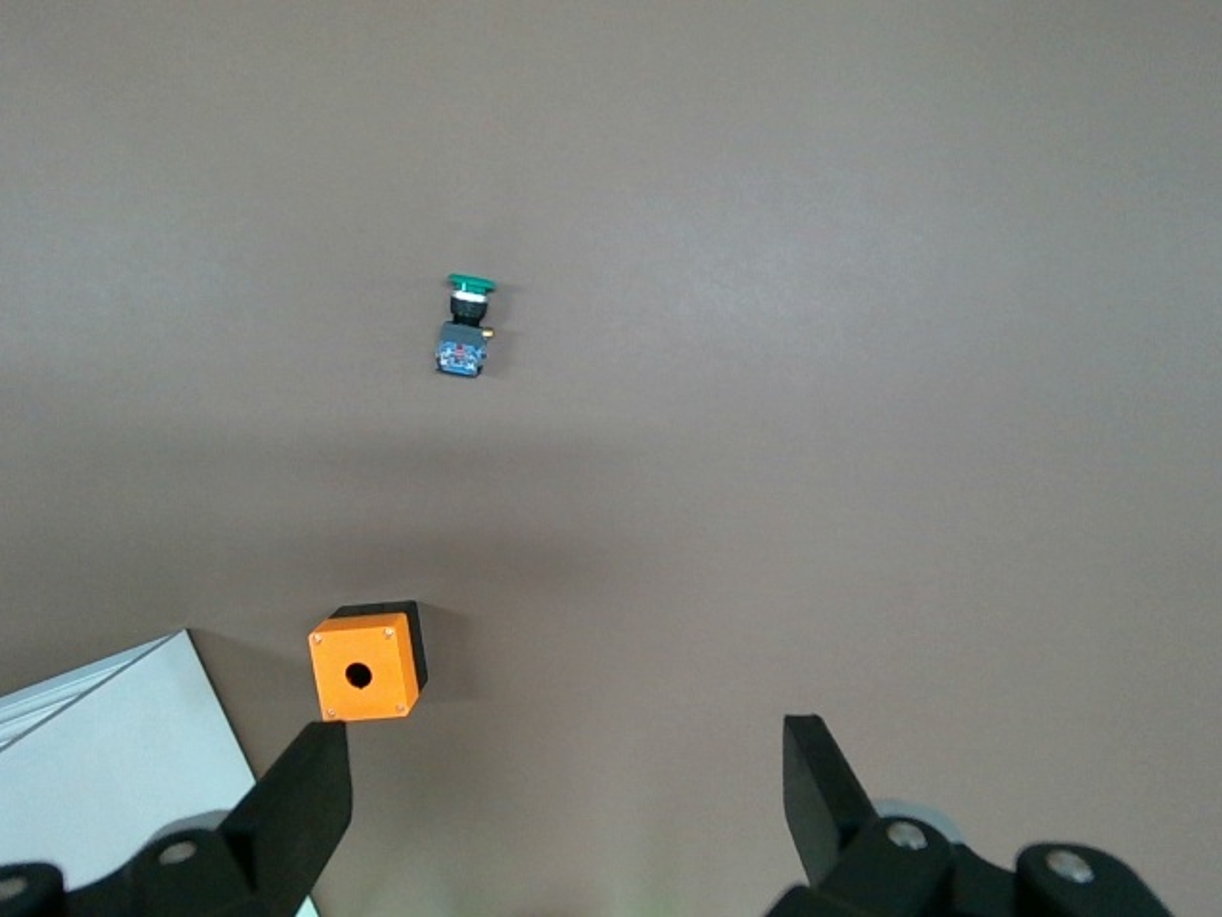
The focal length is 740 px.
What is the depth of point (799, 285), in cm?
60.3
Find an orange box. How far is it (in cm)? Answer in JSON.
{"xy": [367, 650], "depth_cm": 59.5}
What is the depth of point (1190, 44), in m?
0.57
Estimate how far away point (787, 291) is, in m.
0.60
